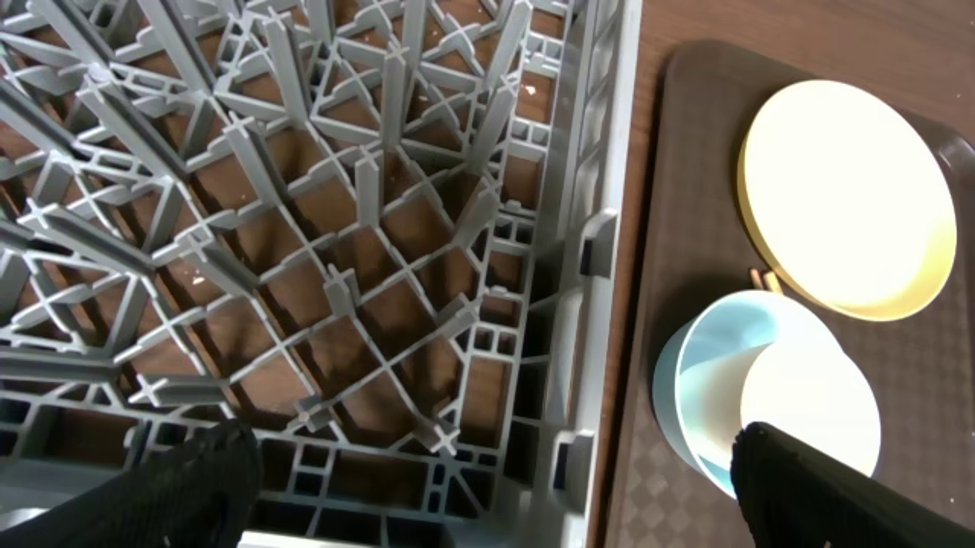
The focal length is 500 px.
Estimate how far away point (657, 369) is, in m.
0.312
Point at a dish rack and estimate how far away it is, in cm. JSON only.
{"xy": [310, 223], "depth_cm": 28.5}
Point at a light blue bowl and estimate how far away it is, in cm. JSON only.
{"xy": [753, 318], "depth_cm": 30.3}
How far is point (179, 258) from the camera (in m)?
0.264
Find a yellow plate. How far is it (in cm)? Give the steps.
Location: (844, 198)
Edge pixels: (759, 114), (938, 293)
Apparent size = √((938 − 759)² + (293 − 114)²) = 253 px
Real size ≈ 17.9 cm
Depth = focal length × real size ÷ apparent size = 500 × 17.9 ÷ 253 = 35.4 cm
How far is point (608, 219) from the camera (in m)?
0.225
